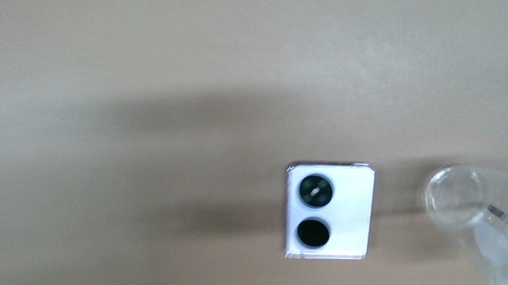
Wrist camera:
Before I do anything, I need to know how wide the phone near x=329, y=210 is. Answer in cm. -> 7.9 cm
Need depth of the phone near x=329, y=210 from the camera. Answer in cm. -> 31.7 cm
